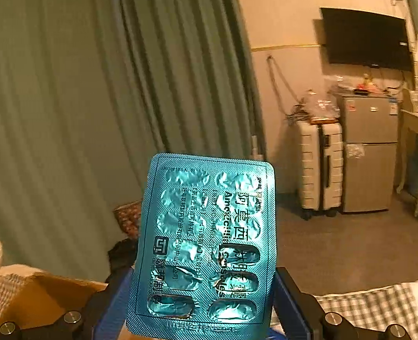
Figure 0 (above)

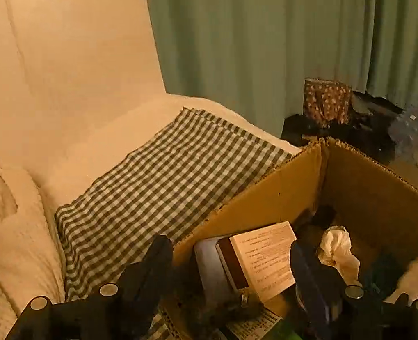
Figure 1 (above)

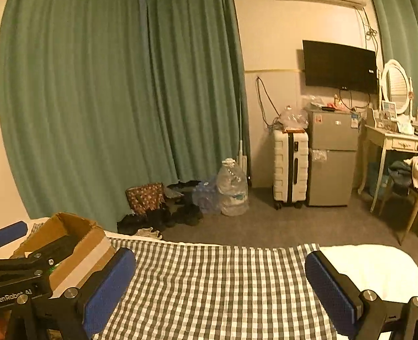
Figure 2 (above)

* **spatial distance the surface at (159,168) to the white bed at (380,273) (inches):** 80.5
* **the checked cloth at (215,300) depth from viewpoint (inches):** 13.0
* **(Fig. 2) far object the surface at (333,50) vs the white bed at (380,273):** surface at (333,50)
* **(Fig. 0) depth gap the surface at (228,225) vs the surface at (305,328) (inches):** 2.0
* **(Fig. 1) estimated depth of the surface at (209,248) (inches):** 9.3
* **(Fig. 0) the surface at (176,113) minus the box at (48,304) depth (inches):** 63.1
